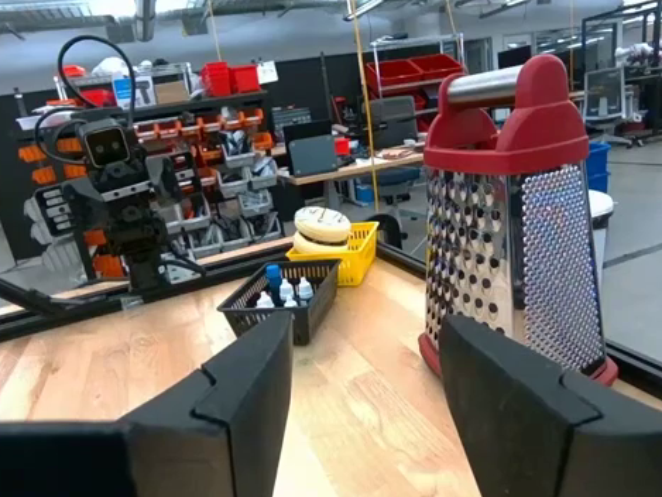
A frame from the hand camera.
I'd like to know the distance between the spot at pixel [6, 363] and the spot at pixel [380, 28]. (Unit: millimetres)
5481 millimetres.

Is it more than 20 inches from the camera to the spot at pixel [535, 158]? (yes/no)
No.

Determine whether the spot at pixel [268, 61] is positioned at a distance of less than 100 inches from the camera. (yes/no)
No.

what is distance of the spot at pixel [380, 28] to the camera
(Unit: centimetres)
525.7 centimetres.

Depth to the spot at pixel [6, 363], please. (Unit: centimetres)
57.0 centimetres.

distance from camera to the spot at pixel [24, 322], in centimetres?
65.7 centimetres.

